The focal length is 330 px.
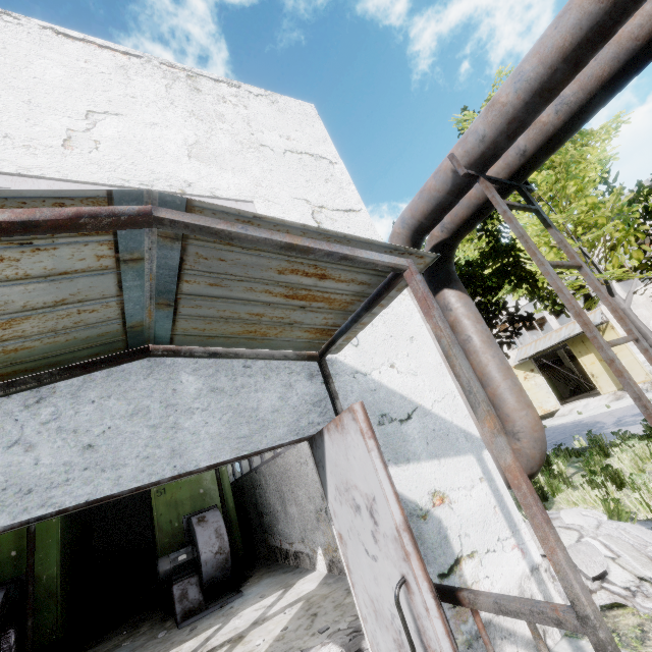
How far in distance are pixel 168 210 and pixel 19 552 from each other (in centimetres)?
1004

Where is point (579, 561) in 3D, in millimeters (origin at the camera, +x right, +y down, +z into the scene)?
(2660, 2478, 3426)

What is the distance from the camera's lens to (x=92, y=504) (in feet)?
6.74

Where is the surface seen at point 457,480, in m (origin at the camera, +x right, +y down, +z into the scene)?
(1.34, 1.57, 3.31)

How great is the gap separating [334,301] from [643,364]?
2536 centimetres

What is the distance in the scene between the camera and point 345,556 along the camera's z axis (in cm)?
247

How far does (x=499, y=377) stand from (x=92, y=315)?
17.7ft

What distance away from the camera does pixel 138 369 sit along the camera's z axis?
2559mm

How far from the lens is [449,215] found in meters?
5.68

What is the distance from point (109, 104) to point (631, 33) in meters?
5.93

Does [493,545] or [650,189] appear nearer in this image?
[493,545]

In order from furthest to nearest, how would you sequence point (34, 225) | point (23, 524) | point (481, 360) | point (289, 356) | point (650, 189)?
point (650, 189) > point (481, 360) > point (289, 356) > point (23, 524) > point (34, 225)

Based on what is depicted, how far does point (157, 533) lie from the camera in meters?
8.38

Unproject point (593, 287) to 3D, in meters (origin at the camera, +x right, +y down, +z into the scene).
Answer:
(3.49, -0.50, 4.25)

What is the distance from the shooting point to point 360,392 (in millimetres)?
3336

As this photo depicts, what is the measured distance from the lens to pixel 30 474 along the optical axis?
200 centimetres

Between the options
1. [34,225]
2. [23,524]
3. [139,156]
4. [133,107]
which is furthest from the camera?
[133,107]

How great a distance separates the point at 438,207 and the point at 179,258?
4.21 metres

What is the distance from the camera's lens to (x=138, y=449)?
2.30 metres

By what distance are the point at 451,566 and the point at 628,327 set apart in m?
3.53

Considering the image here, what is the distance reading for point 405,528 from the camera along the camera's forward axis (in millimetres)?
1637

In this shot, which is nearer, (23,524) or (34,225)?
(34,225)

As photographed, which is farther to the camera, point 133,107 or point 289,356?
point 133,107
